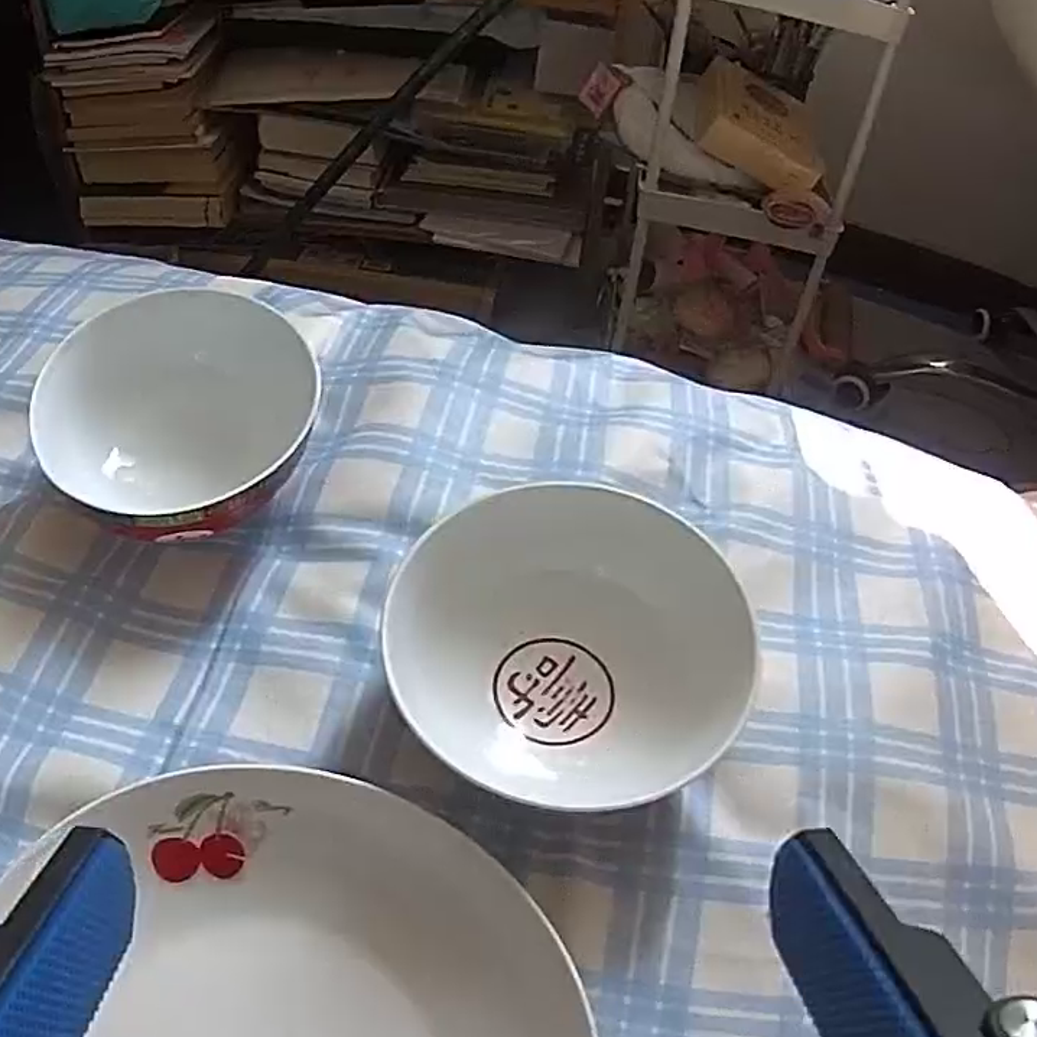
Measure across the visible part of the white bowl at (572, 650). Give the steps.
Real size ≈ 11.5 cm
Edge pixels: (383, 647), (757, 647)
Apparent size = 757 - 383 = 374 px
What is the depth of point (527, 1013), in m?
0.230
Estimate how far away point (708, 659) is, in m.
0.277
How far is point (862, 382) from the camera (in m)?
0.984
